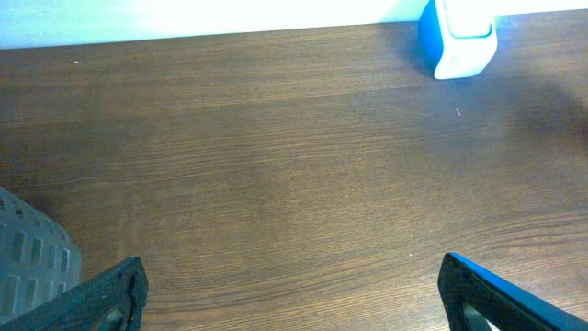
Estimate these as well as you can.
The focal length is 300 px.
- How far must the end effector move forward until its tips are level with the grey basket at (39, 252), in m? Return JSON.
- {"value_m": 0.128}
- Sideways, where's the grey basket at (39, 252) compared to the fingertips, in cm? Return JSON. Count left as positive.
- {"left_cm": 22.4}
